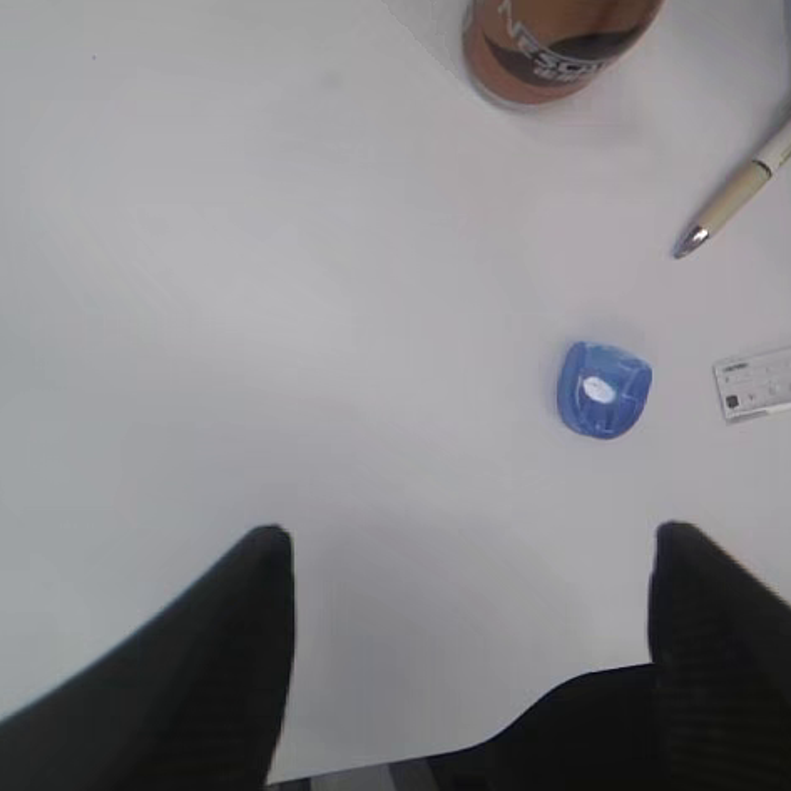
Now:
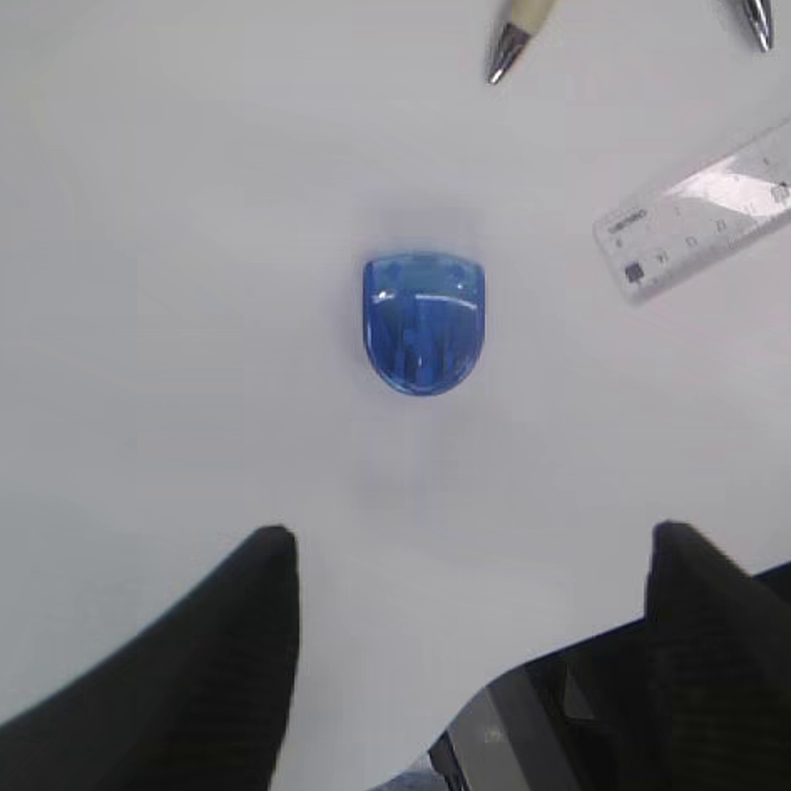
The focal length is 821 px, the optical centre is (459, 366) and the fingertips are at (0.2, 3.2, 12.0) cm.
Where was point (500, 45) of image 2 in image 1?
[687, 238]
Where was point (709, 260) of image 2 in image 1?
[780, 407]
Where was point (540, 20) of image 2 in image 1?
[717, 229]
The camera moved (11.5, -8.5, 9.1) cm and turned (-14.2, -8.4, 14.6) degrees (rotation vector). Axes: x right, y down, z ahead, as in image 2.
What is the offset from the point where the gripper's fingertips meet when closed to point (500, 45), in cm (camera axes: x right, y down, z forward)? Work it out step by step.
Same point in image 1: (687, 238)
Lens distortion: small
Without the rotation = (687, 238) rotated by (14.2, 8.4, -14.6) degrees = (774, -75)
Disparity in x = 774 − 500 = 274 px
Pixels from centre = 774 − 459 = 315 px
Depth = (focal length × move right − pixels from centre × move ahead) / disparity = (821 × 11.5 − 315 × 9.1) / 274 = (9441.5 − 2866.5) / 274 = 6575 / 274 = 24.0 cm
Right of the camera = (x − centre x) × depth / focal length = (500 − 459) × 24.0 / 821 = 1.2 cm
Down from the camera = (y − centre y) × depth / focal length = (45 − 366) × 24.0 / 821 = -9.4 cm
Offset = (right, down, depth) − fingertips = (1.2, -9.4, 24.0) − (0.2, 3.2, 12.0) = (1.0, -12.6, 12.0) cm
Between the fingers? no
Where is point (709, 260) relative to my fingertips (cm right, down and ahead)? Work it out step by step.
Same point in image 1: (780, 407)
Lens distortion: small
Without the rotation = (780, 407) rotated by (14.2, 8.4, -14.6) degrees = (914, 90)
Disparity in x = 914 − 709 = 205 px
Pixels from centre = 914 − 459 = 455 px
Depth = (focal length × move right − pixels from centre × move ahead) / disparity = (821 × 11.5 − 455 × 9.1) / 205 = (9441.5 − 4140.5) / 205 = 5301 / 205 = 25.9 cm
Right of the camera = (x − centre x) × depth / focal length = (709 − 459) × 25.9 / 821 = 7.9 cm
Down from the camera = (y − centre y) × depth / focal length = (260 − 366) × 25.9 / 821 = -3.3 cm
Offset = (right, down, depth) − fingertips = (7.9, -3.3, 25.9) − (0.2, 3.2, 12.0) = (7.7, -6.5, 13.9) cm
Between the fingers? no
